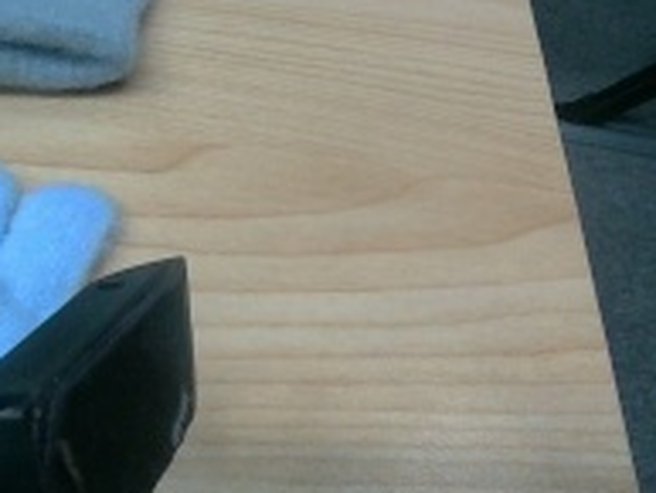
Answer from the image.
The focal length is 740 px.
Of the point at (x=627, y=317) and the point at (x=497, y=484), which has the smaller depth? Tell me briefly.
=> Should be the point at (x=497, y=484).
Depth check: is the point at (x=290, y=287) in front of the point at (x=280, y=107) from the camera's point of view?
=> Yes.
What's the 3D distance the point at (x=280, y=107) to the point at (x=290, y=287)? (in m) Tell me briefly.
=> Best guess: 0.063 metres.
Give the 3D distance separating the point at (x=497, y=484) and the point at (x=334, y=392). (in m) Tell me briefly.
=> Somewhere around 0.034 metres.
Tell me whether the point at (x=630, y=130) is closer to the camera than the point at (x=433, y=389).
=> No.
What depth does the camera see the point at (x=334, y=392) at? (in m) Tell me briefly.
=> Approximately 0.139 metres.
